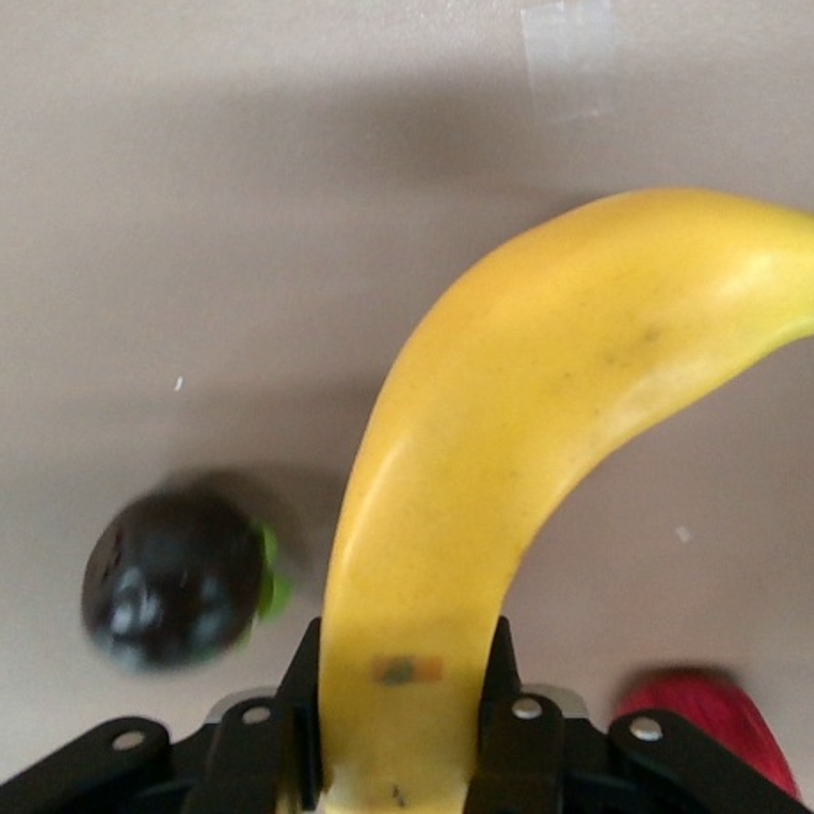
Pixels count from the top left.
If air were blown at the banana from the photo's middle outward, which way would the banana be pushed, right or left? right
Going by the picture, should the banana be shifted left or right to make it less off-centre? left
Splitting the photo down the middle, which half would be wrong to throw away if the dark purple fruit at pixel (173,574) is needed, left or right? left
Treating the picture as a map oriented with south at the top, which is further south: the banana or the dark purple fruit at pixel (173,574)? the banana
